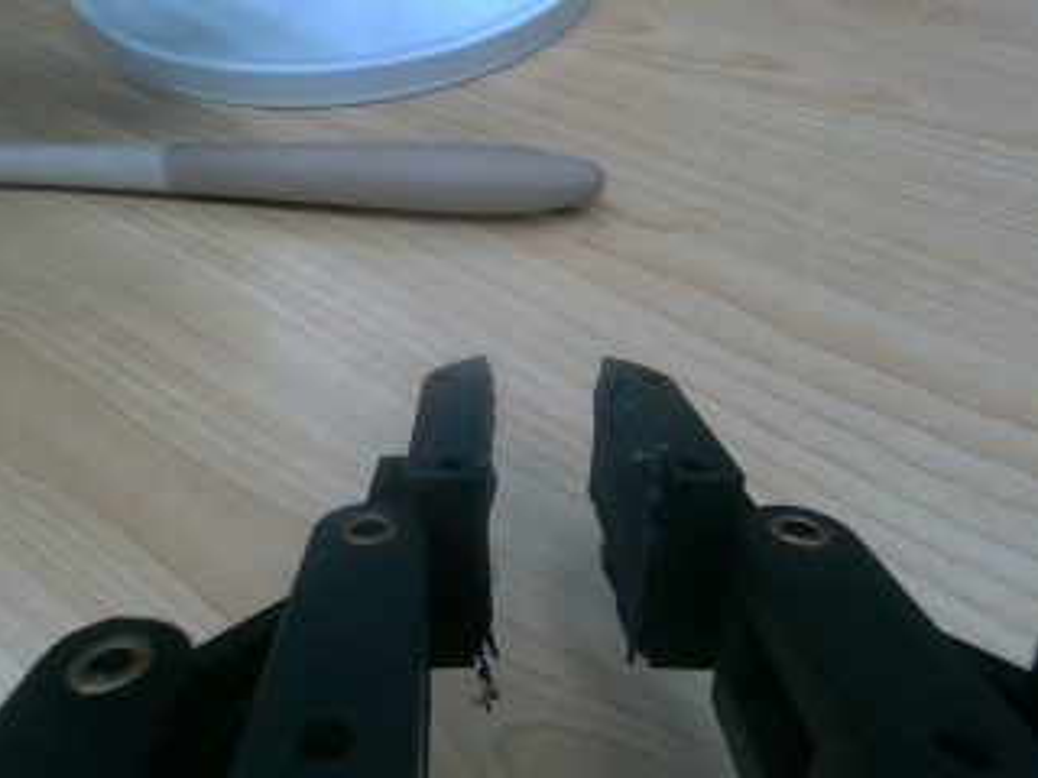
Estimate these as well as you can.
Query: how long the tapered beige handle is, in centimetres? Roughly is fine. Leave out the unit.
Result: 12
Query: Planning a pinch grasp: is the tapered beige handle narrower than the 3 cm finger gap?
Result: Yes
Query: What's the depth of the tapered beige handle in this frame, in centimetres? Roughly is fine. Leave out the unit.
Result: 18
